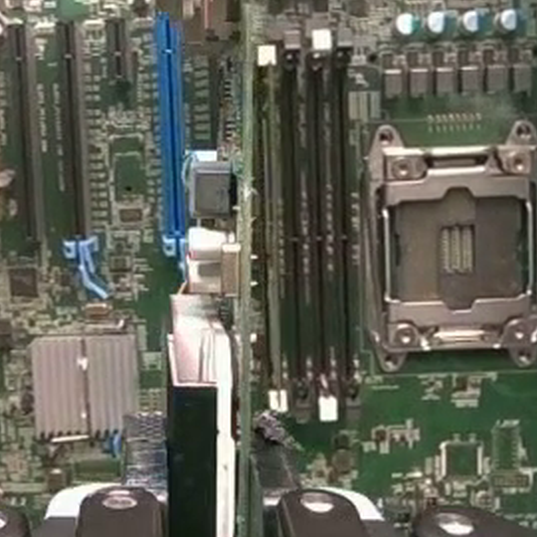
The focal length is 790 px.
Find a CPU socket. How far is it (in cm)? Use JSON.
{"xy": [450, 225], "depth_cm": 32.2}
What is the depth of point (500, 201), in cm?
32.1
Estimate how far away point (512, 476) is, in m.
0.33
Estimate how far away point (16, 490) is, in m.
0.34
